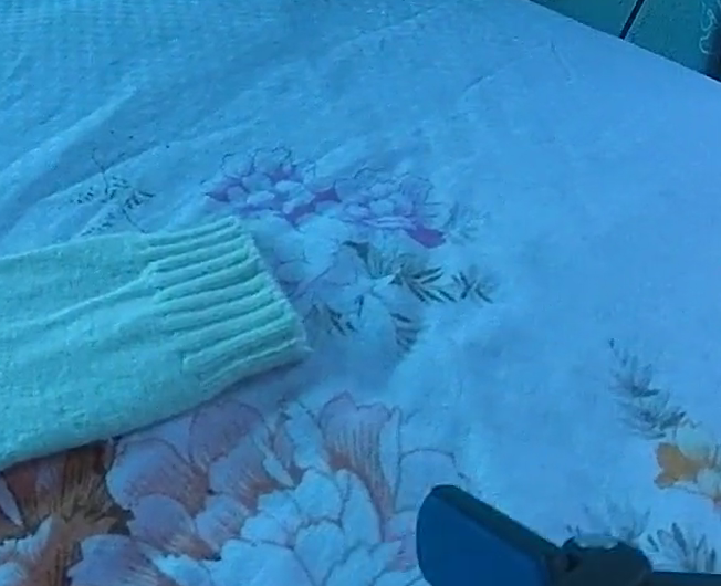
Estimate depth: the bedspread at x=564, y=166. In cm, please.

31.9 cm

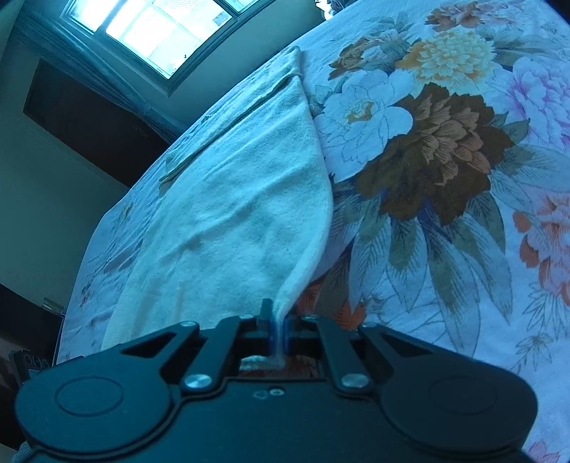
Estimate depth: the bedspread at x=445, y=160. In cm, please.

13.9 cm

